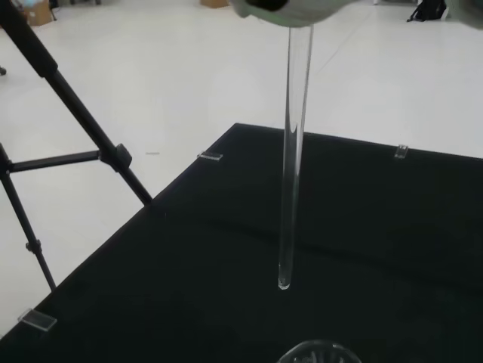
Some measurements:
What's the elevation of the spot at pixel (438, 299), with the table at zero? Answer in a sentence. It's 0.0 inches up.
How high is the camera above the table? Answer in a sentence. The camera is at 16.5 inches.
